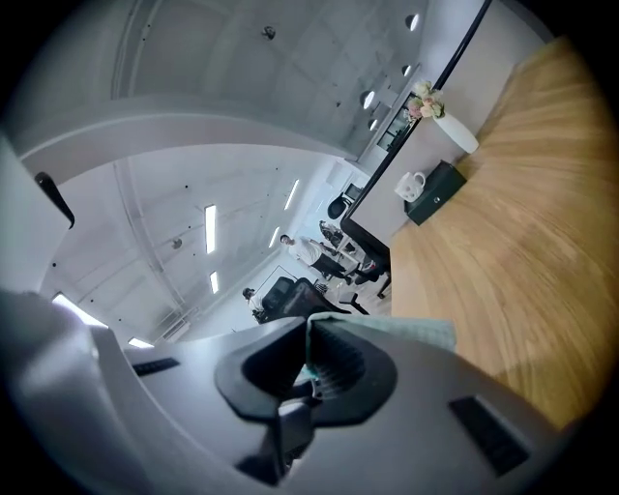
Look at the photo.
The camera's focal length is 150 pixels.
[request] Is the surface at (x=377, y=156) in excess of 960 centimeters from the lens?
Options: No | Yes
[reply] No
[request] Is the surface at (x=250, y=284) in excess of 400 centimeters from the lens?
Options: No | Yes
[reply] Yes
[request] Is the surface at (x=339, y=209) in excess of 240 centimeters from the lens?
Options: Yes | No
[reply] No
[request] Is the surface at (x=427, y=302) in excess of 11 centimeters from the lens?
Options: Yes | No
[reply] Yes
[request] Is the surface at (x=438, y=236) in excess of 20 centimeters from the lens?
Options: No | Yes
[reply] Yes
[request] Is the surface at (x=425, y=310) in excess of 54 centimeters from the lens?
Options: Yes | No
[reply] No
